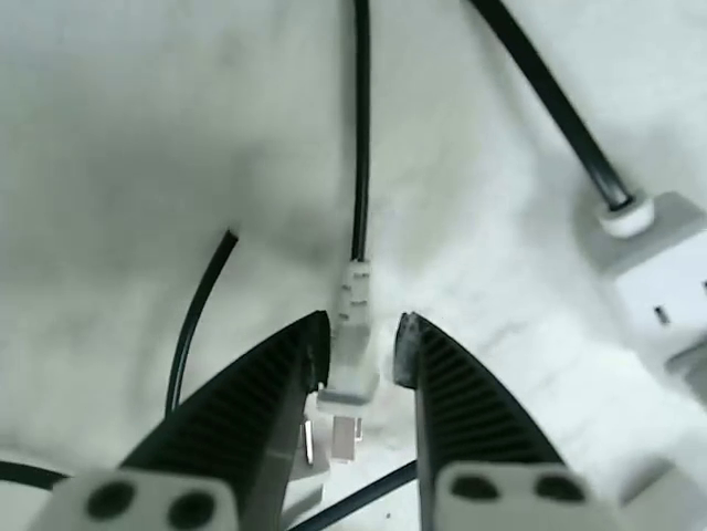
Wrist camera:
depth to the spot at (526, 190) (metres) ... 0.129
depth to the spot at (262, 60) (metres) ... 0.115
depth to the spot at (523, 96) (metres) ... 0.121
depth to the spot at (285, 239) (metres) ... 0.130
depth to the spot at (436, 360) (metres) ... 0.111
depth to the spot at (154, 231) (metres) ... 0.127
